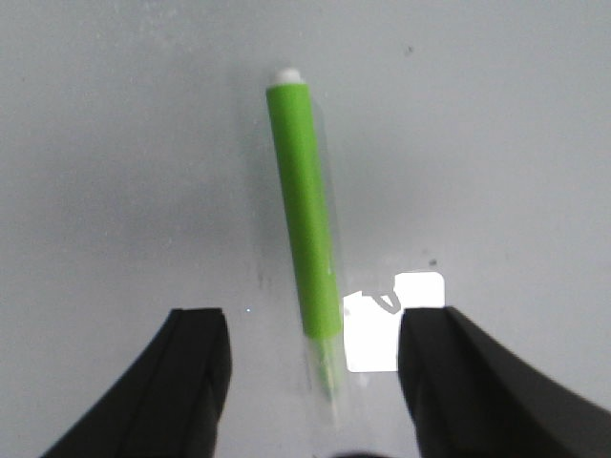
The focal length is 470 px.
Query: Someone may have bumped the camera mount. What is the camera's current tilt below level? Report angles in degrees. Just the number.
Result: 83
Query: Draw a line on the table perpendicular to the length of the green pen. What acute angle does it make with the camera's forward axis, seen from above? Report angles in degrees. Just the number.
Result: 81
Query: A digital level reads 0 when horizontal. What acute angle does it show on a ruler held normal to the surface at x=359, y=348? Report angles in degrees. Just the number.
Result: 90
